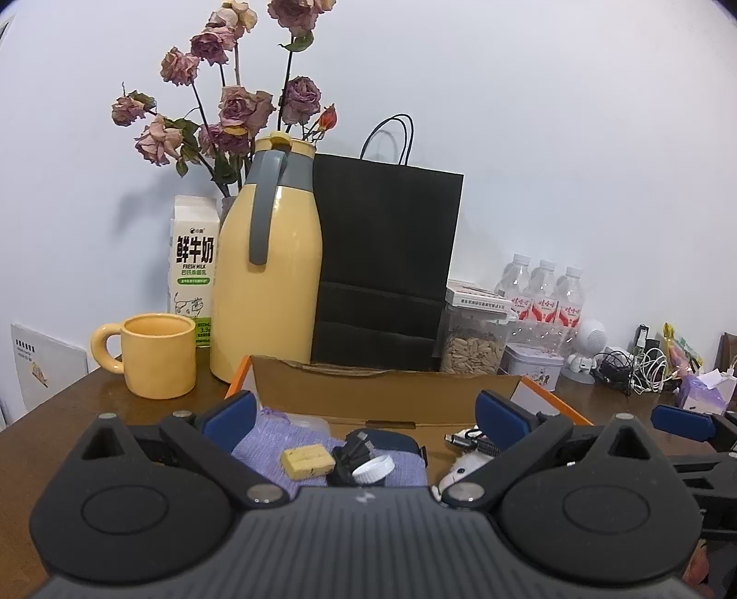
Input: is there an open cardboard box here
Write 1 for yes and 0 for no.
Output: 1
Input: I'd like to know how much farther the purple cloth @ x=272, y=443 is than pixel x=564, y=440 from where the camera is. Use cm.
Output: 14.3
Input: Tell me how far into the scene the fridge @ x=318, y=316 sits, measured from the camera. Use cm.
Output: no fridge in this image
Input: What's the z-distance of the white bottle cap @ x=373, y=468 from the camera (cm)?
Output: 21.1
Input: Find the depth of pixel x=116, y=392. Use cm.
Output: 31.4
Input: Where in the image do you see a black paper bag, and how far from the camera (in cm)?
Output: x=385, y=272, 52.4 centimeters
